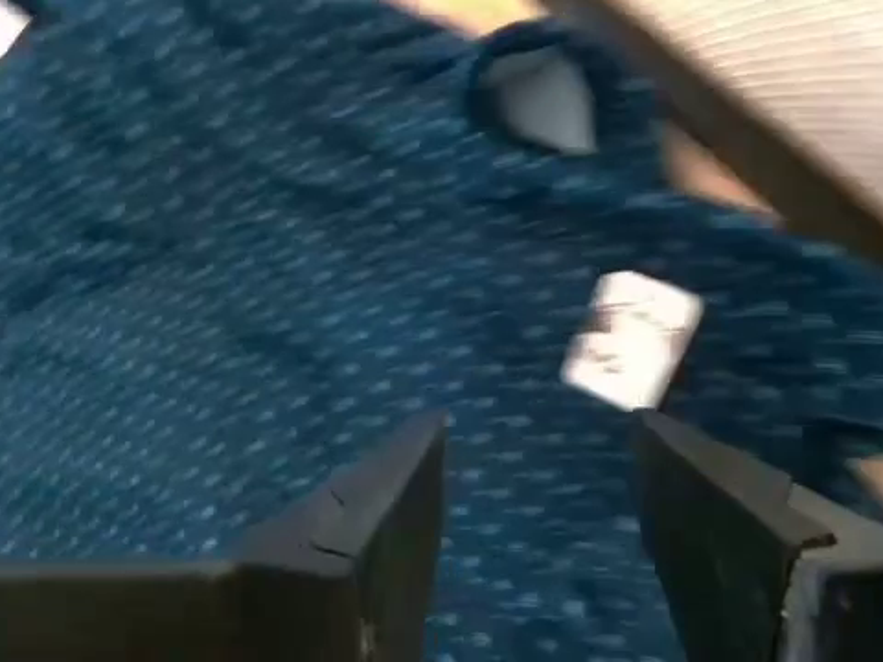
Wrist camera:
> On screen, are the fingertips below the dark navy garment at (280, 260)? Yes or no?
Yes.
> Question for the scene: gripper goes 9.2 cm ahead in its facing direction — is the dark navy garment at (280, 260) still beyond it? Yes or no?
Yes.
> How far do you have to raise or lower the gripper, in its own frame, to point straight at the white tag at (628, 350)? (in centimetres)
3.2 cm down.
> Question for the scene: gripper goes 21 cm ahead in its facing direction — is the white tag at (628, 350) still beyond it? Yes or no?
No.
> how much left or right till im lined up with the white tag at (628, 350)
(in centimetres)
4.5 cm to the right.
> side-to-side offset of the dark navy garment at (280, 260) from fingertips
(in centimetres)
11.7 cm to the left.
